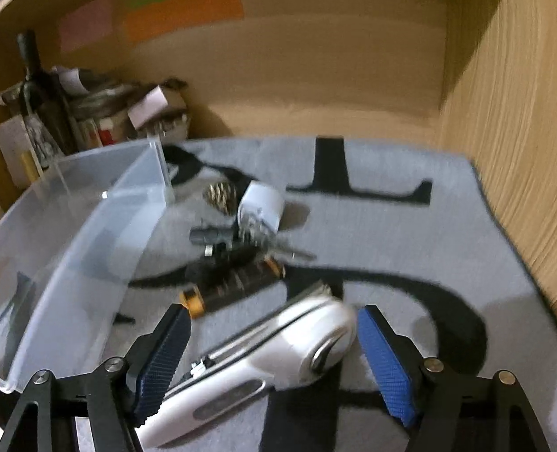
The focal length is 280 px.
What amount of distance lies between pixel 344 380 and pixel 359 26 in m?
0.439

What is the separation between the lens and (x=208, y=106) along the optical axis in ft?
1.418

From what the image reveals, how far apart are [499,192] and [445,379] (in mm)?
278

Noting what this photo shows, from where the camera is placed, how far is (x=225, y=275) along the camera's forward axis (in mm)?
200

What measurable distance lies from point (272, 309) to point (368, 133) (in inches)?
14.25

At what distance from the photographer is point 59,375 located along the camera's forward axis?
10.6cm

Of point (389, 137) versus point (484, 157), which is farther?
point (389, 137)

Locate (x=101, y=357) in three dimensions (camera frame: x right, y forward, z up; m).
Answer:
(-0.130, 0.155, -0.095)

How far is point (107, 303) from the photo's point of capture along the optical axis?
0.171 m

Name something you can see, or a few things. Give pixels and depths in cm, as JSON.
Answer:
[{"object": "grey mat", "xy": [436, 257], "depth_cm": 21.5}, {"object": "white shaver", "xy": [261, 364], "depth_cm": 12.8}]

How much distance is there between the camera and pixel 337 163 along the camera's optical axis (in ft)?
1.117

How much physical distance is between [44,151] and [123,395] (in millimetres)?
406

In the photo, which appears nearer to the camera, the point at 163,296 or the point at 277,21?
the point at 163,296

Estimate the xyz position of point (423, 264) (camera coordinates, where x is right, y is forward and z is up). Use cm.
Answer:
(12.5, 21.2, -3.1)

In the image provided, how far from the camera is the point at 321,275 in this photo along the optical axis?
0.692ft

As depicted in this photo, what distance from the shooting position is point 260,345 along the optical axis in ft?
0.443

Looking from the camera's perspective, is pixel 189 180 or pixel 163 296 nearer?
pixel 163 296

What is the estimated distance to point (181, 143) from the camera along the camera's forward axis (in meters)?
0.391
